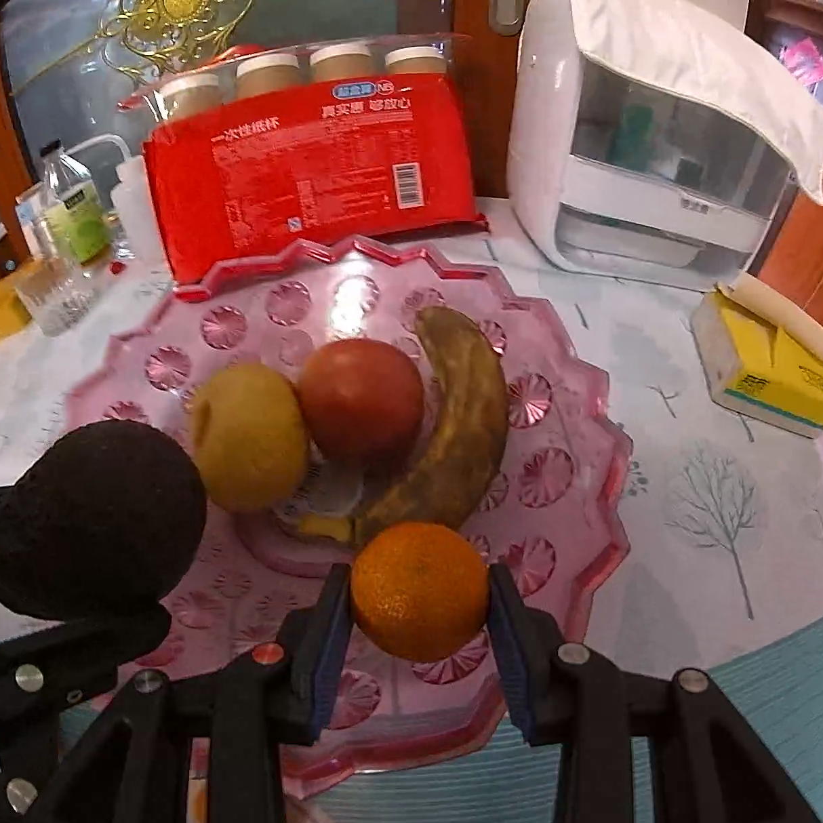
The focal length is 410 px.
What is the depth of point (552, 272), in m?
0.33
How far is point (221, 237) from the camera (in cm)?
27.1
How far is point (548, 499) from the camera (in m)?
0.17
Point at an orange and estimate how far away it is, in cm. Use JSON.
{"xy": [421, 590], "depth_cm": 9.5}
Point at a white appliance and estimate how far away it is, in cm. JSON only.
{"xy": [641, 150], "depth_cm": 21.4}
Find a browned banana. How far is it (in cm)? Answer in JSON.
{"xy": [458, 421], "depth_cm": 17.4}
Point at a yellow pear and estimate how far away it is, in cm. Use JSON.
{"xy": [248, 434], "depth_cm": 16.1}
